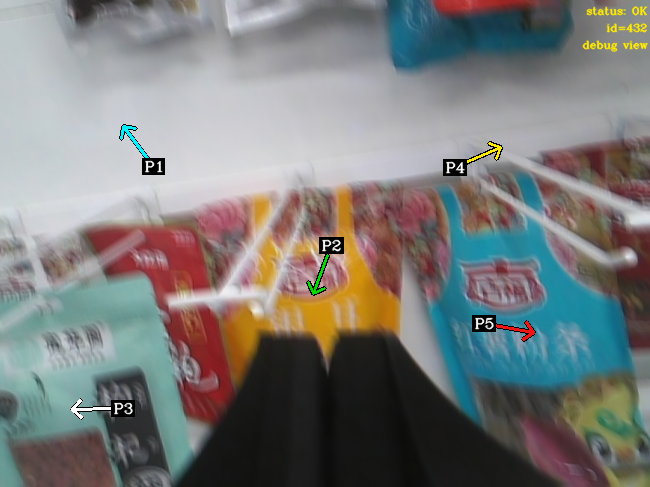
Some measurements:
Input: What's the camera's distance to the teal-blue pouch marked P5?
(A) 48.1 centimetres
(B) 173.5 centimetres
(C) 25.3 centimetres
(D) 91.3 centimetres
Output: A
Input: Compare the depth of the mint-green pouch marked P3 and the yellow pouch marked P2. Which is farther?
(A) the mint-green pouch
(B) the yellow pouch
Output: B
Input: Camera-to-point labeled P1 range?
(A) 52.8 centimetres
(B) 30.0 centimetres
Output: A
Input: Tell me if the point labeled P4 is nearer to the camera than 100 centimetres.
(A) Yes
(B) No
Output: A
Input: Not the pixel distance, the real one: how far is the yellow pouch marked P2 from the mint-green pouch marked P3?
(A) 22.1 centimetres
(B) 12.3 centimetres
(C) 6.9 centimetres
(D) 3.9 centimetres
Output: A
